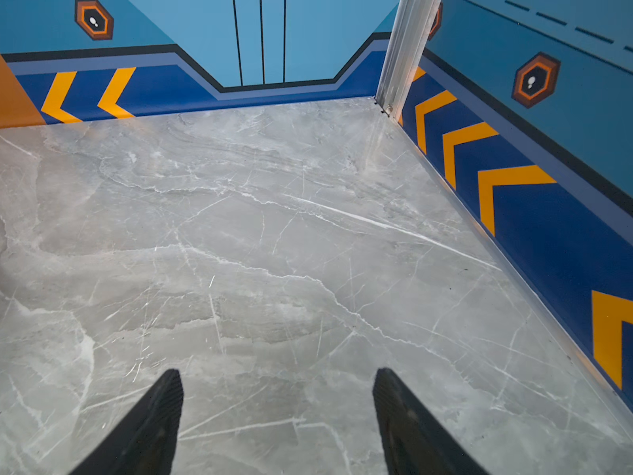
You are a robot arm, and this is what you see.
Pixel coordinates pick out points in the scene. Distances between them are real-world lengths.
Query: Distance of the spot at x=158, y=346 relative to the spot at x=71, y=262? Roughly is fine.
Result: Straight line: 0.13 m.
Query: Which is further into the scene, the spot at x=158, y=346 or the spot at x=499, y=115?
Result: The spot at x=499, y=115 is more distant.
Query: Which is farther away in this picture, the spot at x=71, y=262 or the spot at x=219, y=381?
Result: My answer is the spot at x=71, y=262.
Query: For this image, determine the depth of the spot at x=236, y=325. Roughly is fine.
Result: Approximately 0.22 m.
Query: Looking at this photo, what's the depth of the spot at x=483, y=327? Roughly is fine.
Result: The spot at x=483, y=327 sits about 0.25 m away.
